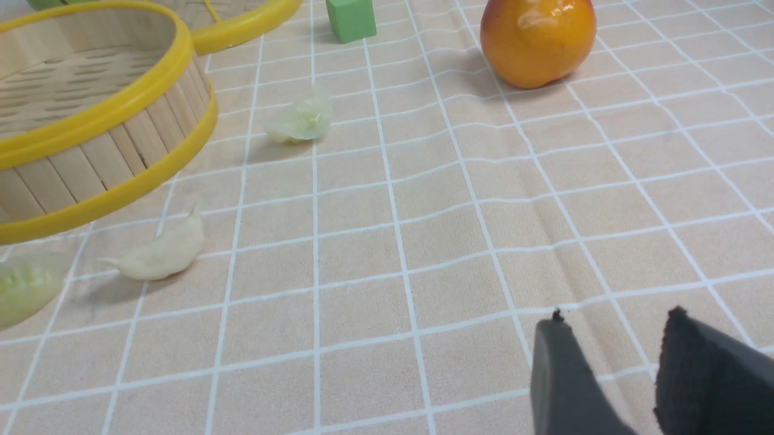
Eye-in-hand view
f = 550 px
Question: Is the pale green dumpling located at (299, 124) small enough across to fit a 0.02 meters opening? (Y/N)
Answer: N

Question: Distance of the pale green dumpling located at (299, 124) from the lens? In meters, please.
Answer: 0.394

